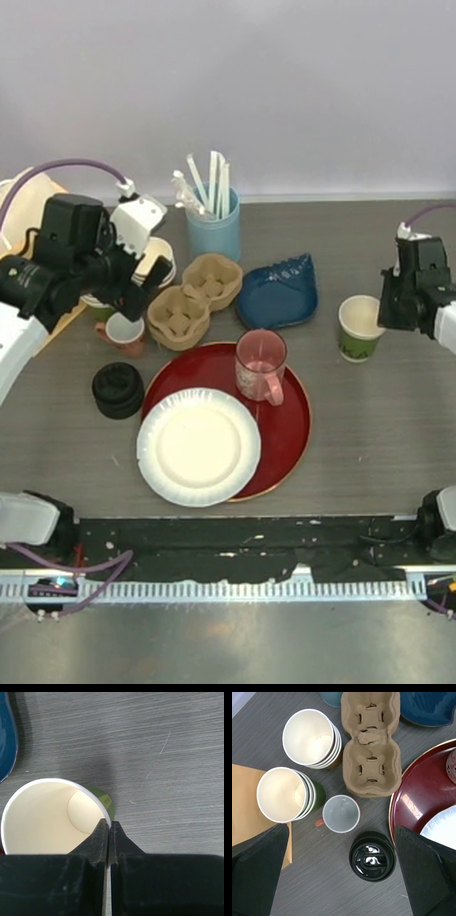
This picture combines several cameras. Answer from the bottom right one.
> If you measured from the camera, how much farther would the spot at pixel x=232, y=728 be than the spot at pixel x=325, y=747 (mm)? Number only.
106
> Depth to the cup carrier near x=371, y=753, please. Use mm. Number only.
348
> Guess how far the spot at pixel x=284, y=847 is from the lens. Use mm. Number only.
140
